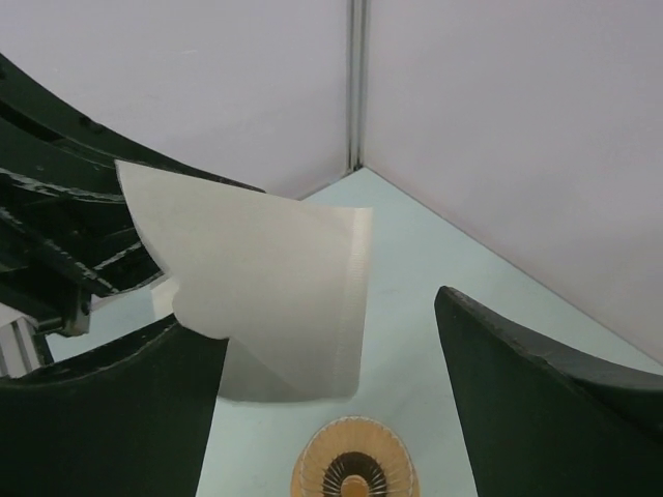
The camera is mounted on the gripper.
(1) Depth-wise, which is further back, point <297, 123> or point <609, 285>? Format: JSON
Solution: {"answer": "point <297, 123>"}
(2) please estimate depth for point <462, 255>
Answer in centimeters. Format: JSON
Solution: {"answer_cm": 76}
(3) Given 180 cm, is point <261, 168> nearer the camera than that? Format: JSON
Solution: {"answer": true}
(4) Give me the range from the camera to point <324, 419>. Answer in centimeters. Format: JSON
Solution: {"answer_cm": 55}
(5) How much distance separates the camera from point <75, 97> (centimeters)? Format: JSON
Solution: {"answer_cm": 55}
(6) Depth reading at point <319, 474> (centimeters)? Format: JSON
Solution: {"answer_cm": 38}
